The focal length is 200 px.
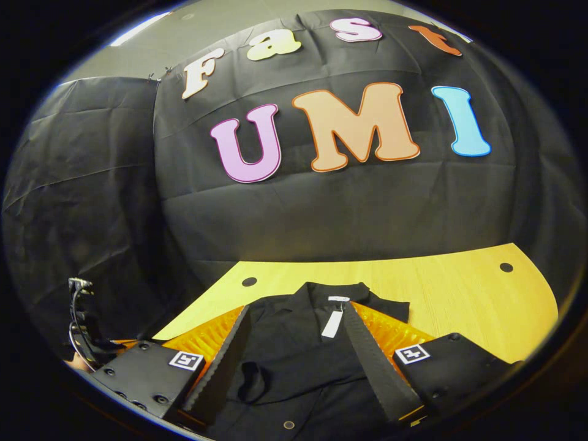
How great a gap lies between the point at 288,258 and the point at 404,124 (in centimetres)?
72.2

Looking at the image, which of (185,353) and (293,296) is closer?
(185,353)

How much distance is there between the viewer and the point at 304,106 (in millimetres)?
592

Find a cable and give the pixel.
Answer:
[73, 304]

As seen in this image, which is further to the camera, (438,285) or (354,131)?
(354,131)

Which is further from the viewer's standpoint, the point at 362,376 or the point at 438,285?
the point at 438,285

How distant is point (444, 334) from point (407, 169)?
21.27 inches

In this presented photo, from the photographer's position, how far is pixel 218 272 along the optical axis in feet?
3.287

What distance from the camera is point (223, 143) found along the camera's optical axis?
746 mm

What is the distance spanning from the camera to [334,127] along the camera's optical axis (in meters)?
0.594

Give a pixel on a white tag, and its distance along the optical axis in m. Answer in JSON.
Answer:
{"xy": [331, 322], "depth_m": 0.398}

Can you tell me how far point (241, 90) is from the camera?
0.635 metres

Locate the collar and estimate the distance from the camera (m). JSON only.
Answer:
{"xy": [331, 290], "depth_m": 0.523}

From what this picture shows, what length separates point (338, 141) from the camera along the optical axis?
61.0 centimetres

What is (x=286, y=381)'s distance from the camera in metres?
0.250

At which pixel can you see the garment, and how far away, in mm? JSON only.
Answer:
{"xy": [295, 361], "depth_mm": 296}

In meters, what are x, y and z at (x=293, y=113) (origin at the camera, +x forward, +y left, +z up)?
(0.616, -0.002, 0.428)

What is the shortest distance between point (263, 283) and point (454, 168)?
0.803 meters

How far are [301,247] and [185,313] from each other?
1.709 feet

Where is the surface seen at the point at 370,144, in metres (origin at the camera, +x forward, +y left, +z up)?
(0.580, -0.246, 0.282)

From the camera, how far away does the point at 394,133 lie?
0.536 meters
